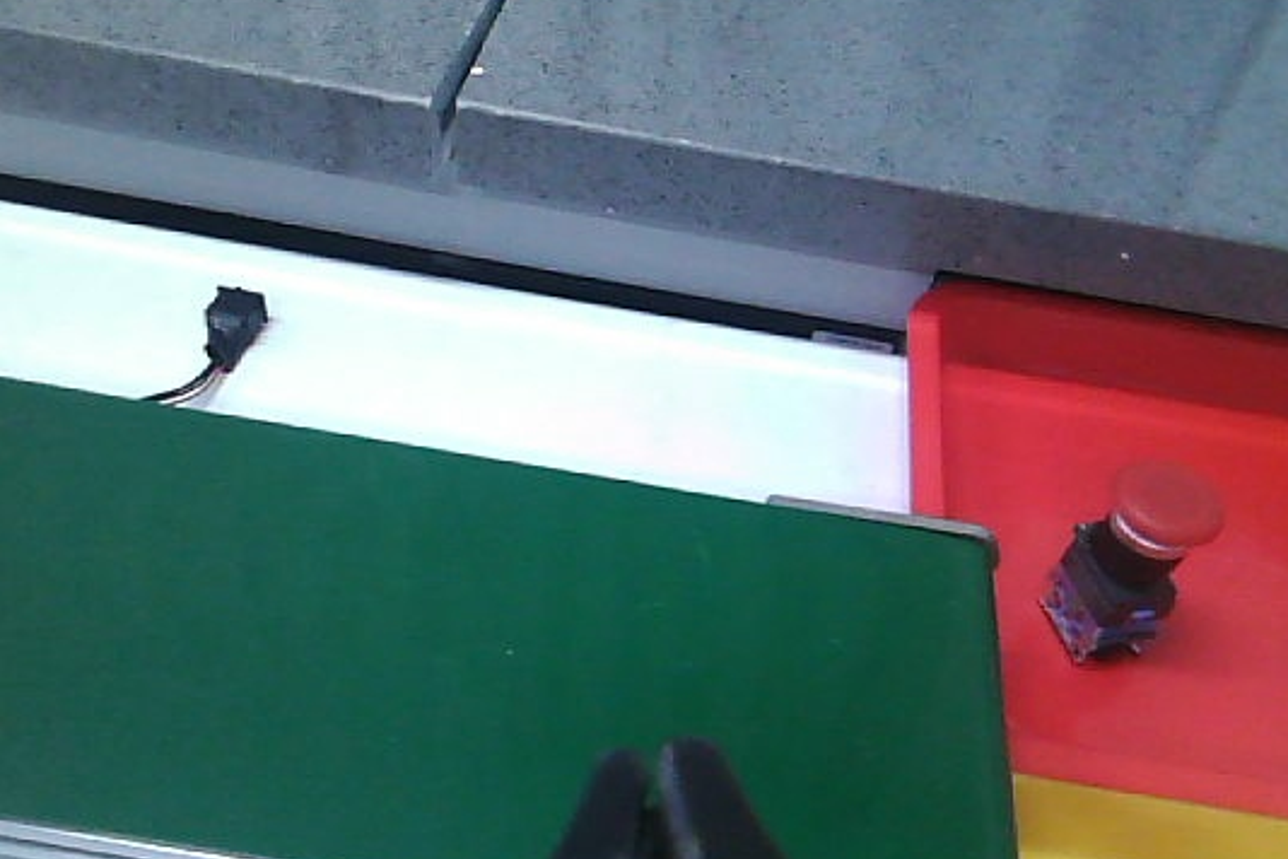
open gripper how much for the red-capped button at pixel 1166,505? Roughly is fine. 3 cm
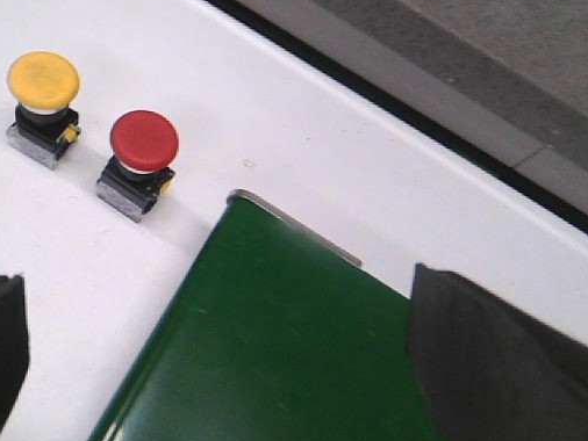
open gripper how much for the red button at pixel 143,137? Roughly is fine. 4 cm
